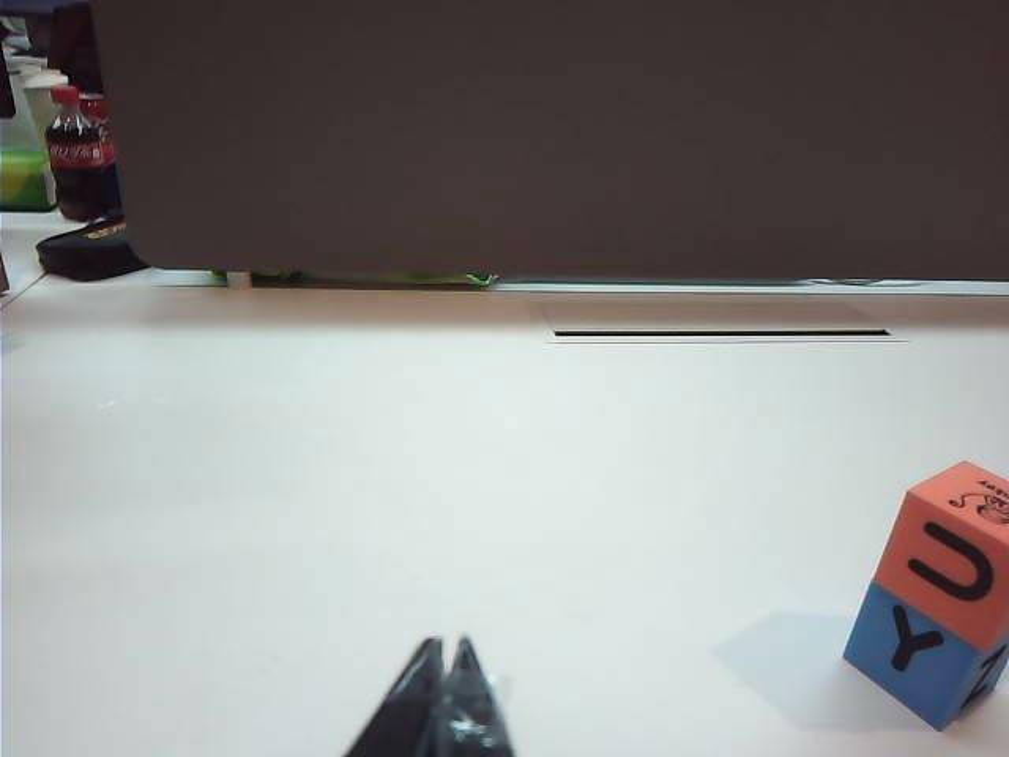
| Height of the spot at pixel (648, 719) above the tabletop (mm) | 0 |
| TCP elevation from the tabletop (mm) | 188 |
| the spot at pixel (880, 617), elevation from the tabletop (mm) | 35 |
